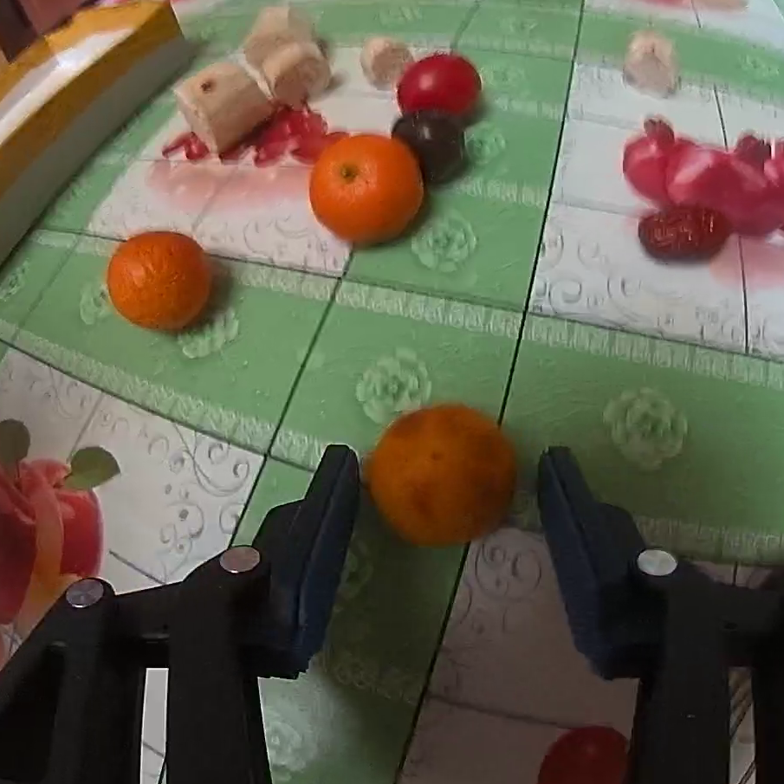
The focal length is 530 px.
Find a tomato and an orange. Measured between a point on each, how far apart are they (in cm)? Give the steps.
Tomato: at (443, 81), depth ≈ 17.7 cm
Orange: at (438, 472), depth ≈ 10.2 cm
Difference across the image ≈ 11.5 cm
Depth difference = 17.7 - 10.2 = 7.5 cm
Straight-line distance = √(difference across the image² + depth difference²) = √(11.5² + 7.5²) = 13.7 cm
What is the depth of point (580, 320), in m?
0.15
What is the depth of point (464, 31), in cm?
24.2
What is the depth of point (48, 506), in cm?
12.8
